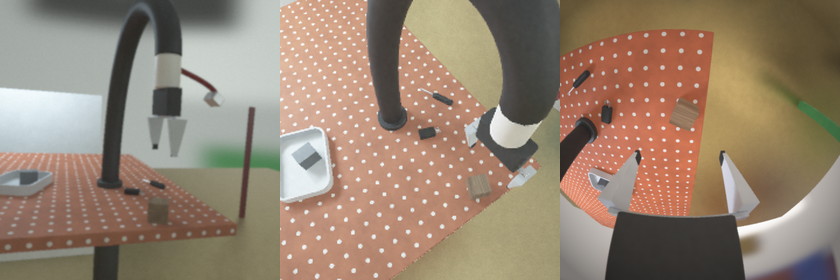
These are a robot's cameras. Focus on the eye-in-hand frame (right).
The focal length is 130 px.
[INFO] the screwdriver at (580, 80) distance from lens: 19.4 centimeters
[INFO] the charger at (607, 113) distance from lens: 26.2 centimeters
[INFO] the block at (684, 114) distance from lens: 25.5 centimeters
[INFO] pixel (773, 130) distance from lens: 141.0 centimeters
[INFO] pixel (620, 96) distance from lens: 25.9 centimeters
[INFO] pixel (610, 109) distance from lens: 26.0 centimeters
